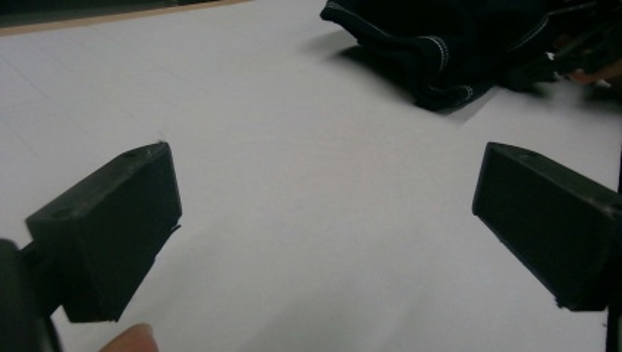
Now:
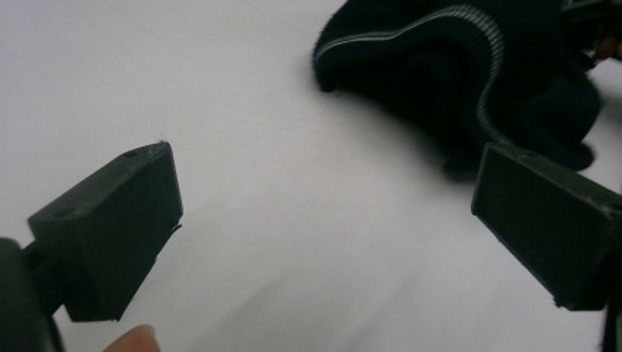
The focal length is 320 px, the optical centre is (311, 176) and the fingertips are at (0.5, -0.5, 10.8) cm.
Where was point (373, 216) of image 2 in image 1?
[380, 220]
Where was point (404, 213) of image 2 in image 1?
[409, 217]
